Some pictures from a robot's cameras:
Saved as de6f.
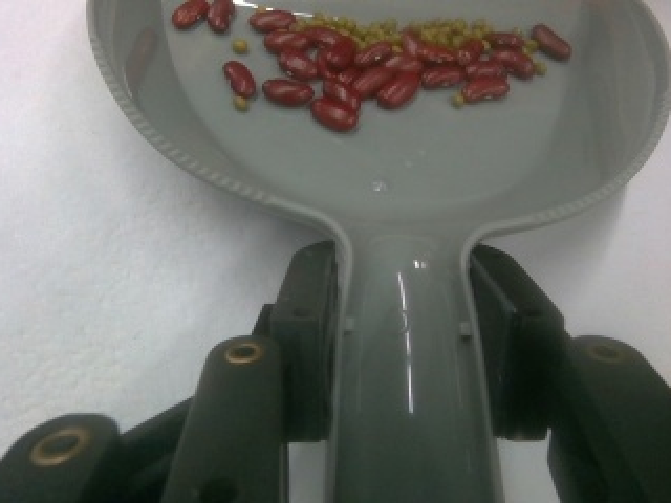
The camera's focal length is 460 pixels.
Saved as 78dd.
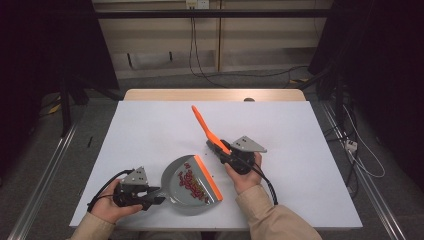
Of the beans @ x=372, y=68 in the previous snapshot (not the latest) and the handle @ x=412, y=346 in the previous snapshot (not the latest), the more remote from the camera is the beans.
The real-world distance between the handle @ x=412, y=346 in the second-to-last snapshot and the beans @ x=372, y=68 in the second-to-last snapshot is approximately one hundred twenty-four millimetres.
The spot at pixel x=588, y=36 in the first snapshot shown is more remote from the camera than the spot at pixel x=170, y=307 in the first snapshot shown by fifty-seven millimetres.
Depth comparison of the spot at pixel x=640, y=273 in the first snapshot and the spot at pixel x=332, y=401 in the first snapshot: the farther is the spot at pixel x=640, y=273 in the first snapshot.
